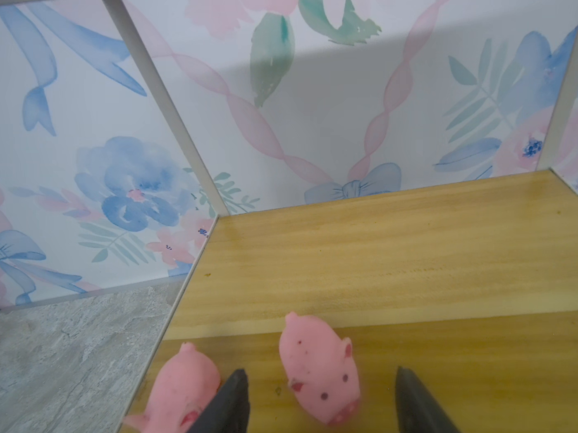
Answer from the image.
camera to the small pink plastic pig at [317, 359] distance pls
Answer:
Roughly 12.2 centimeters.
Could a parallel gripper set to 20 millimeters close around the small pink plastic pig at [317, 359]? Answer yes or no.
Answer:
no
